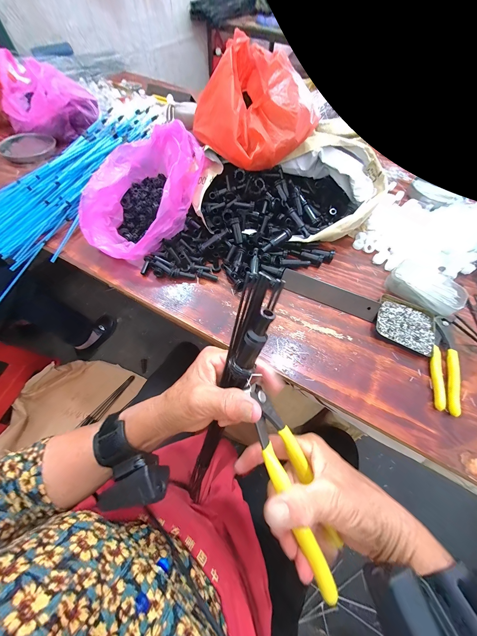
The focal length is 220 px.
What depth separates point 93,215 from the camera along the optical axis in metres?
0.405

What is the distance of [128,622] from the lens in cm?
16.6

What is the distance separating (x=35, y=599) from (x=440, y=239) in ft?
2.464

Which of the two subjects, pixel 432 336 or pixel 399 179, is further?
pixel 399 179

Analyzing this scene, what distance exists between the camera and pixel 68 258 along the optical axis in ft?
1.427

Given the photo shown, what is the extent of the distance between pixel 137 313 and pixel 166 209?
955mm

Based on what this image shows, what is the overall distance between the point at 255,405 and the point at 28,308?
0.937m

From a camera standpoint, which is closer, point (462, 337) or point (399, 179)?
point (462, 337)

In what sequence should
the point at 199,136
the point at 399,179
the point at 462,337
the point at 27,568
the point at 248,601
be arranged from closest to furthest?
the point at 27,568 < the point at 248,601 < the point at 462,337 < the point at 199,136 < the point at 399,179

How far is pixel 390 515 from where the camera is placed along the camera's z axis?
177 mm

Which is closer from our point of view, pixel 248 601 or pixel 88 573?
pixel 88 573

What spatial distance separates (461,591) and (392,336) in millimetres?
292

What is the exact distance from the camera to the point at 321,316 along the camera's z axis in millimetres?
390

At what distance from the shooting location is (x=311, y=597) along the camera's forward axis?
2.290 ft

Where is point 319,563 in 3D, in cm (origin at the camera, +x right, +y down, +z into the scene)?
(6.3, 19.1, 17.0)

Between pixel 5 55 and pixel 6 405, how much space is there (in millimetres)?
1152

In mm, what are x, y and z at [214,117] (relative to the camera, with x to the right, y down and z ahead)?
(-40, -341, 372)

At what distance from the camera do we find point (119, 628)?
16.0 centimetres

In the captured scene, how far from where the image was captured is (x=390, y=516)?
176 millimetres

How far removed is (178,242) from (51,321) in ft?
2.555

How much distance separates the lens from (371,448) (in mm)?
936

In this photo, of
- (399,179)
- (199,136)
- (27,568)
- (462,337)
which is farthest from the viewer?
(399,179)

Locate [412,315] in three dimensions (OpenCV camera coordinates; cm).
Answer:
(30.6, -0.4, 38.4)
